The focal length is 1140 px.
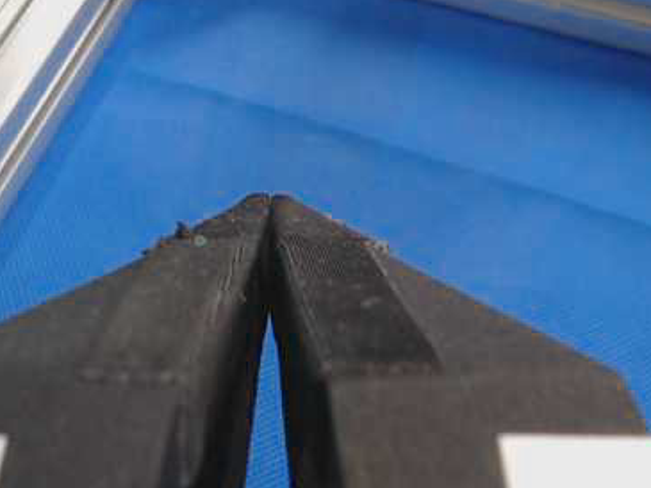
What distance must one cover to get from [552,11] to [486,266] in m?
0.092

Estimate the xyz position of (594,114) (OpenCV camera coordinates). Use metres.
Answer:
(0.076, -0.037, 0.325)

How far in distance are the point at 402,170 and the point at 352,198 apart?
0.058 ft

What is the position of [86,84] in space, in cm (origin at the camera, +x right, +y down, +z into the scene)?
(-6.7, -4.5, 31.3)

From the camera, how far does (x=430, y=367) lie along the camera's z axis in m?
0.077

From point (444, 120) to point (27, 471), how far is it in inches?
10.32

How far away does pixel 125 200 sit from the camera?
28.9cm

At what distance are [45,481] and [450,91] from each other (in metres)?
0.272

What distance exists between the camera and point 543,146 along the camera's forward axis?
31.5 centimetres

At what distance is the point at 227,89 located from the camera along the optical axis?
0.317 metres

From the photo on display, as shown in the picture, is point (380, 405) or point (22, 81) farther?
point (22, 81)

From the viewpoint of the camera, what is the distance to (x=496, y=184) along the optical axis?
12.01 inches

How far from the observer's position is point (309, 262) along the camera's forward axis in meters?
0.110

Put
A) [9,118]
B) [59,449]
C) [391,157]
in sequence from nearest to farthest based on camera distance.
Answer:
[59,449], [9,118], [391,157]

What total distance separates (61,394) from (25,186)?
8.92 inches

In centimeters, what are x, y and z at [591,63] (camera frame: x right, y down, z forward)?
(7.8, -5.4, 33.8)

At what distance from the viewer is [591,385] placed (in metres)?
0.074

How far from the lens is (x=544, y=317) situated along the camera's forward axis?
0.918 ft

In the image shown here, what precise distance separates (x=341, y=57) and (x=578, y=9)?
0.233 feet

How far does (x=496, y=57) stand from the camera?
13.24 inches

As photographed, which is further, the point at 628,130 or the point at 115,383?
the point at 628,130

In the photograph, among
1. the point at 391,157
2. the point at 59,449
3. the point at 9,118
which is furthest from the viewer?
the point at 391,157
